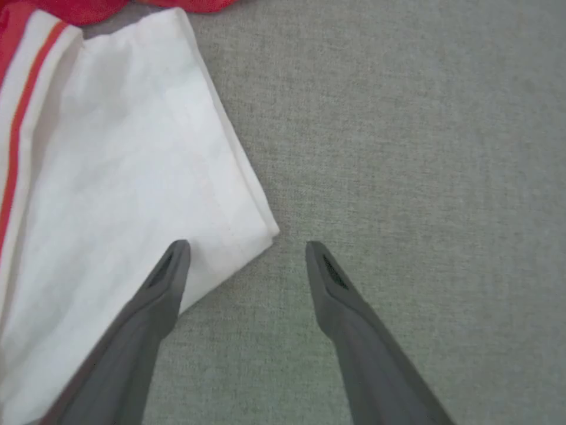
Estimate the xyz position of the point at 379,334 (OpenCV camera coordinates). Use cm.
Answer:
(2.3, 3.0, 7.4)

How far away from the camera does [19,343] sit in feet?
0.301

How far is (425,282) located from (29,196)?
6.66 inches

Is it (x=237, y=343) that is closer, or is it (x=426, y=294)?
(x=237, y=343)

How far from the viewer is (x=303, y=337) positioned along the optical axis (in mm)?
122

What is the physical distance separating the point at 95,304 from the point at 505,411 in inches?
7.31

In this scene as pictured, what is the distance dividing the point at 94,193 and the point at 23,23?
7.0cm

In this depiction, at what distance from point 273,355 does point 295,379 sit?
1.4 centimetres

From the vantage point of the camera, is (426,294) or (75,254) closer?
(75,254)

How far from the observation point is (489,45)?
18.0 cm

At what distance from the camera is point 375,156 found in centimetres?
14.2

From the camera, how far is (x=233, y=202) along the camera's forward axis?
116 millimetres

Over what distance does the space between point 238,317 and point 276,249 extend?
0.032 metres

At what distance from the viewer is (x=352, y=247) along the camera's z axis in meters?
0.132

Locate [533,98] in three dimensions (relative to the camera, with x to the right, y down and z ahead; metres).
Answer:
(0.144, -0.066, 0.178)

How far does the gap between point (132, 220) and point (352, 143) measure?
10.2cm

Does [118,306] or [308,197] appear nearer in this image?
[118,306]

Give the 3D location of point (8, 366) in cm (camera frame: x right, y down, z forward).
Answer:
(-9.8, 5.6, 9.1)

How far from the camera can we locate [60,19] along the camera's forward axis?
10.1cm

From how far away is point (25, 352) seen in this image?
9.2 cm

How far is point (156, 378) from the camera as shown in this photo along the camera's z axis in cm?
10.9
